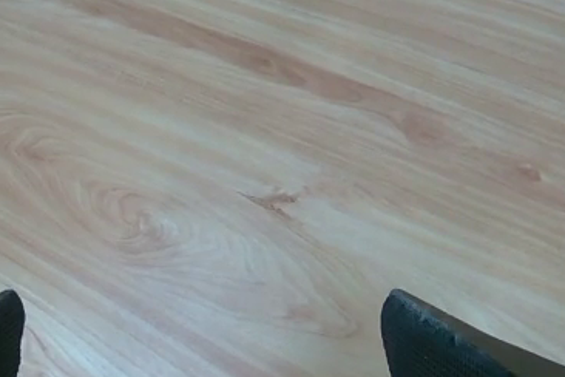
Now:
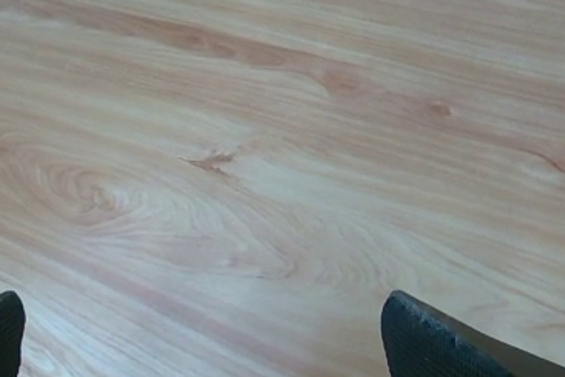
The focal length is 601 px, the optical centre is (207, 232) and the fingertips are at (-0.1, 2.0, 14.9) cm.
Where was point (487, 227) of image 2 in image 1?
out of view
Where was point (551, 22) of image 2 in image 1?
out of view
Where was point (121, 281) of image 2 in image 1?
[164, 320]
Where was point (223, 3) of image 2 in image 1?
[297, 25]
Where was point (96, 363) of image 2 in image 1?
out of view
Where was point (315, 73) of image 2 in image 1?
[395, 116]
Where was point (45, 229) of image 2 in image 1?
[83, 252]
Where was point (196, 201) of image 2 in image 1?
[253, 242]
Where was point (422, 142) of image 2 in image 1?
[506, 208]
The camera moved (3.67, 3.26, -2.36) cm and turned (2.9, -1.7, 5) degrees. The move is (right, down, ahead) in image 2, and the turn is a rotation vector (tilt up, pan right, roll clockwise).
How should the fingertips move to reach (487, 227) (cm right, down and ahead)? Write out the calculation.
Same point in image 1: out of view, so can't triangulate
Depth by eye ~ 25.9 cm
Right of the camera = (x - centre x) * depth / focal length = (487 - 207) * 25.9 / 601 = 12.1 cm
Down from the camera = (y - centre y) * depth / focal length = (227 - 232) * 25.9 / 601 = -0.2 cm
Offset = (right, down, depth) - fingertips = (12.1, -0.2, 25.9) - (-0.1, 2.0, 14.9) = (12.2, -2.2, 11.0) cm
Would closing now pinch that exact spot? no
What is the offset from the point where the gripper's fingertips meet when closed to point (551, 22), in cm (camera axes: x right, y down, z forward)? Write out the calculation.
Same point in image 1: out of view, so can't triangulate
Depth by eye ~ 27.1 cm
Right of the camera ~ 15.8 cm
Down from the camera ~ -9.6 cm
Offset = (right, down, depth) - fingertips = (15.8, -9.6, 27.1) - (-0.1, 2.0, 14.9) = (15.9, -11.6, 12.2) cm
Would closing now pinch that exact spot? no
